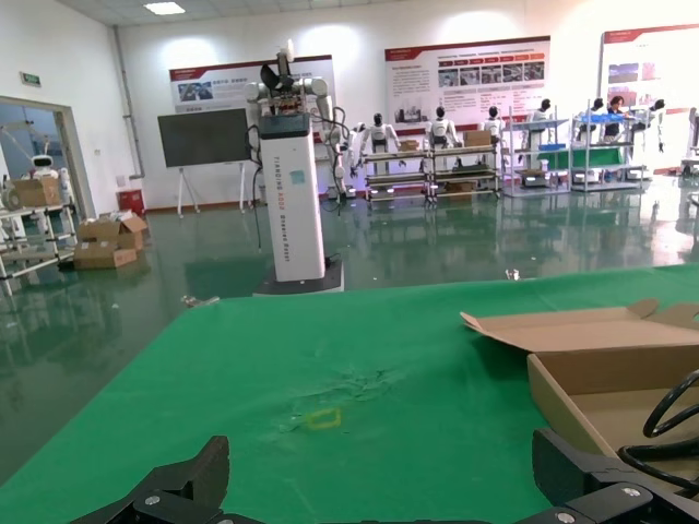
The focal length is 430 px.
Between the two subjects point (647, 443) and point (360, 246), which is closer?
point (647, 443)

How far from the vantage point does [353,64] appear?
6.460 meters

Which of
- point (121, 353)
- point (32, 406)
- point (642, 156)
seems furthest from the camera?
point (642, 156)

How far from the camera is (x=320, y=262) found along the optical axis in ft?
9.728

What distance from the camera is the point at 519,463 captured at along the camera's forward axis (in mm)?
413

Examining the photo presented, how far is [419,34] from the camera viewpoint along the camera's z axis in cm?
631.3

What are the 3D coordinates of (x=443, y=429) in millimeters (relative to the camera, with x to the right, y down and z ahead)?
(107, 187, 470)

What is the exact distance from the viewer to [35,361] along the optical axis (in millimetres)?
2622

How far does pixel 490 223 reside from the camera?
4.554m

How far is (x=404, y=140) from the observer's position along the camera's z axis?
6591 millimetres

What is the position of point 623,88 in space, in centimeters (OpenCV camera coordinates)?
(404.8, -250.3, 620.1)

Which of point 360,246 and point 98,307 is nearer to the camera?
point 98,307

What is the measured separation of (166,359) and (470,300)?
543mm

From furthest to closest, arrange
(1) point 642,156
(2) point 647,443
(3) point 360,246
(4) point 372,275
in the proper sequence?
1. (1) point 642,156
2. (3) point 360,246
3. (4) point 372,275
4. (2) point 647,443

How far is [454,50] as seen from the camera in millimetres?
6339

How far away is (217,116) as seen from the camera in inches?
252.47

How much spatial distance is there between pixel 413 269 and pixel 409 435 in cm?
302.3

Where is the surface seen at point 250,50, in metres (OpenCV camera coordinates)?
(-1.448, -3.161, 6.435)

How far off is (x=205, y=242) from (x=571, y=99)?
5650 millimetres

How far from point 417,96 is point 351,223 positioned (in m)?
2.752

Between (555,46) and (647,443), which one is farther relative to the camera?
(555,46)

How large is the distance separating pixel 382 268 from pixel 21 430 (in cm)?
249.9

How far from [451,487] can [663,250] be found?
3.955m
